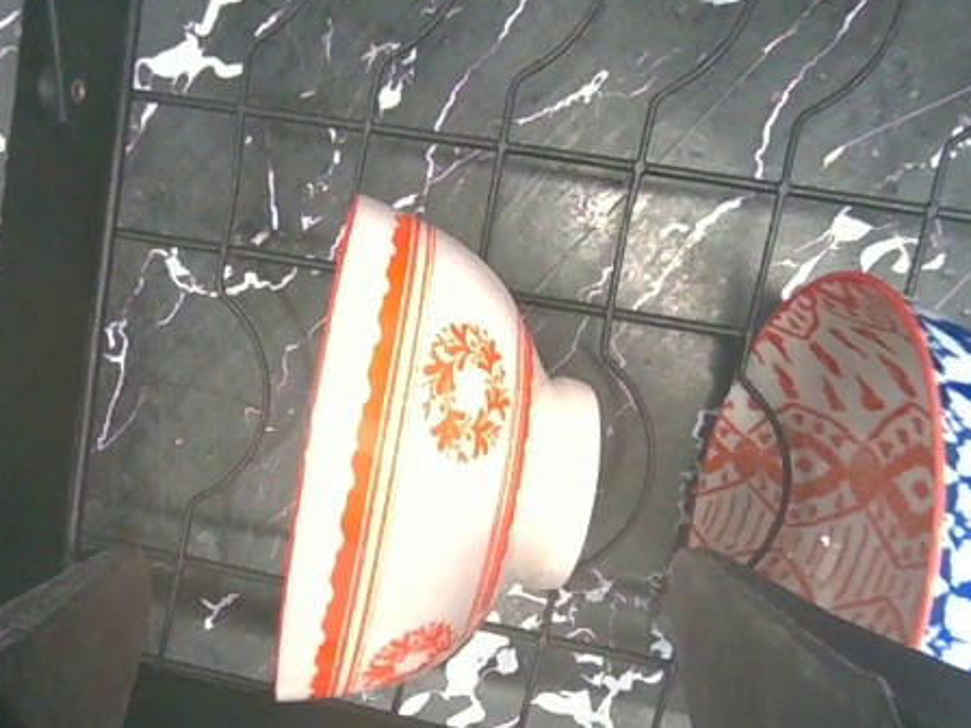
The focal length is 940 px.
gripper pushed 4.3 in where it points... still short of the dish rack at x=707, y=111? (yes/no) yes
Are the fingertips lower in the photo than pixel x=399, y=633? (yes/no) no
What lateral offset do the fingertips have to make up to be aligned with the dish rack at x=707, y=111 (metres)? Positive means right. +0.088
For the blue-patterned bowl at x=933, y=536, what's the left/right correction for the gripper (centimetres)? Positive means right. +8.8
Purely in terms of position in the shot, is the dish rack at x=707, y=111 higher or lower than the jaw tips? higher
